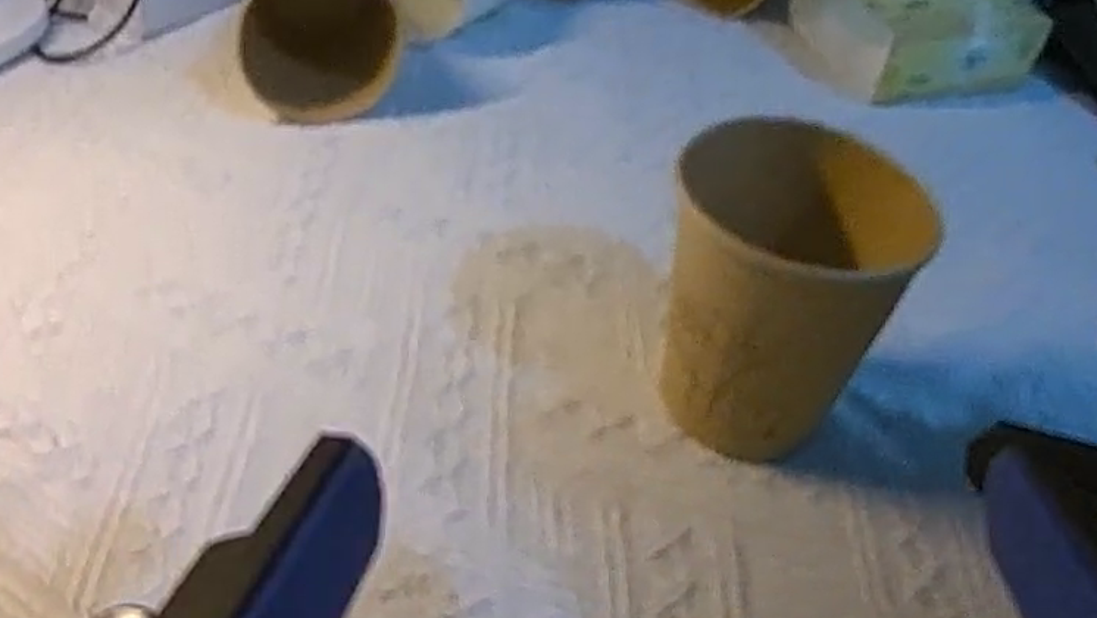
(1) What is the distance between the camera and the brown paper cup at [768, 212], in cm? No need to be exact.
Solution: ~27 centimeters
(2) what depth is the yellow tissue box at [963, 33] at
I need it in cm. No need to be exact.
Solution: ~45 centimeters
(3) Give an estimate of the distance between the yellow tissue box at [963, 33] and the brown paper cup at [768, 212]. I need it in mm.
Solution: ~237 millimeters
